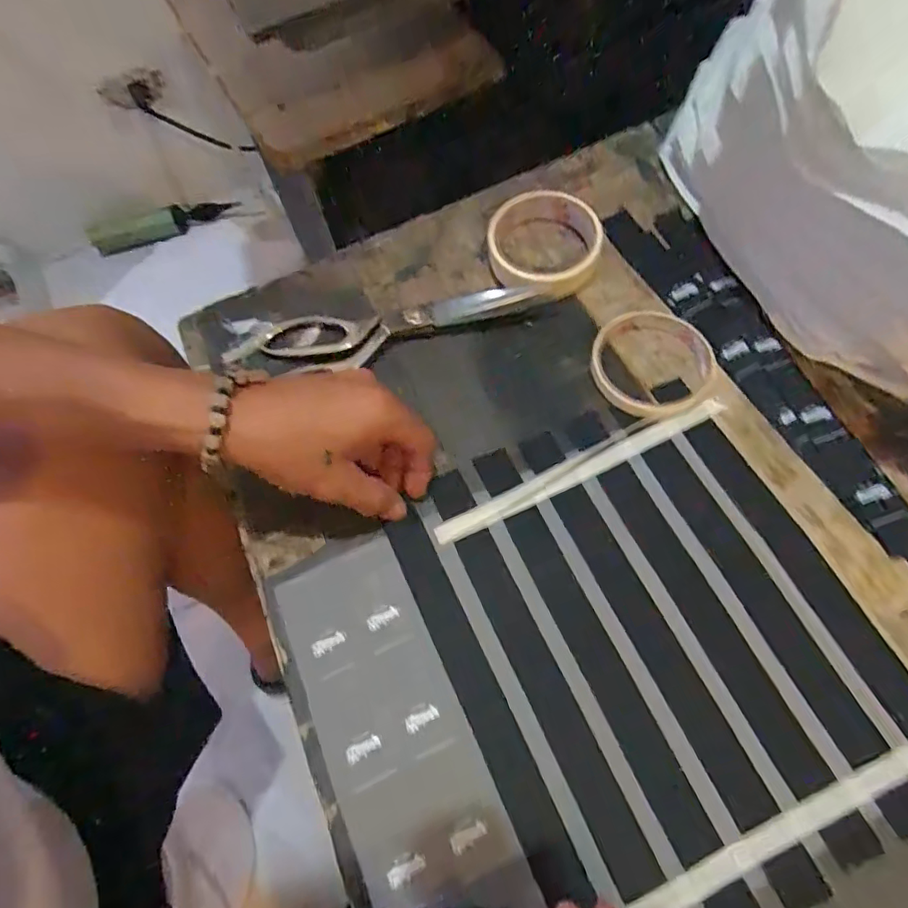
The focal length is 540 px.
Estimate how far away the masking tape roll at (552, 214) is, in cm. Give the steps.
Edge pixels: (485, 239), (604, 239)
Real span ≈ 9.6 cm
Apparent span = 604 - 485 = 119 px
Distance from the camera = focal length × real span / apparent span = 540 × 9.6 / 119 = 43.6 cm
